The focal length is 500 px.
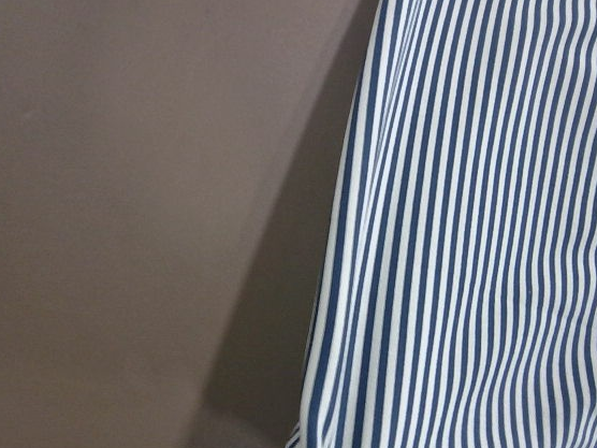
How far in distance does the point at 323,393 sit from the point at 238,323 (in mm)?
50

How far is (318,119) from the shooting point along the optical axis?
0.23 meters

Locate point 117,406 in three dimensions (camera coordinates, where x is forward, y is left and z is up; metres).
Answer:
(0.203, 0.075, -0.076)

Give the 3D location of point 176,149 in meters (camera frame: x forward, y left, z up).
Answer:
(0.219, 0.054, 0.033)

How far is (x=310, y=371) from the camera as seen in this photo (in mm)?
188

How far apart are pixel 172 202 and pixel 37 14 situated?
0.337 ft

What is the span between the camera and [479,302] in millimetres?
233

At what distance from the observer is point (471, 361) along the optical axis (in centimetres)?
22.9

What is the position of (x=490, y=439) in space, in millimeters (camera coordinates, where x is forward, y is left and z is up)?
(227, -87, -98)

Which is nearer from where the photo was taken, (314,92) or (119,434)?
(119,434)

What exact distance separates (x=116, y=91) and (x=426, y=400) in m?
0.19

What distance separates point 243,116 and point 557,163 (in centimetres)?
15.3

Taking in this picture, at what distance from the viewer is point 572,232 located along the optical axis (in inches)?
9.67

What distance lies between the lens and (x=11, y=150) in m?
0.21

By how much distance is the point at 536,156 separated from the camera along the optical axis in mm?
246

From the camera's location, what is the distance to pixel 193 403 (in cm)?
20.8

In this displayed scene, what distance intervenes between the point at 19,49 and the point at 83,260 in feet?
0.32

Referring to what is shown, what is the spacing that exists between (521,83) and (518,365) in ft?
0.44

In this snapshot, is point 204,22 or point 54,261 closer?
point 54,261

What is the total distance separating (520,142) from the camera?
0.803 feet

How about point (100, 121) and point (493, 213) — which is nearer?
point (100, 121)
